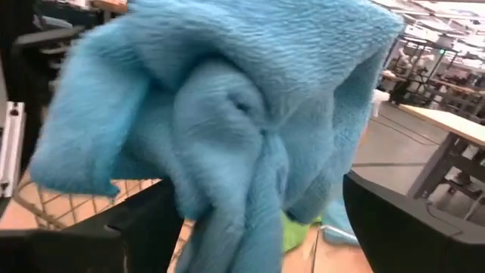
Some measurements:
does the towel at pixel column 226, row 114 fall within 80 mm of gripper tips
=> yes
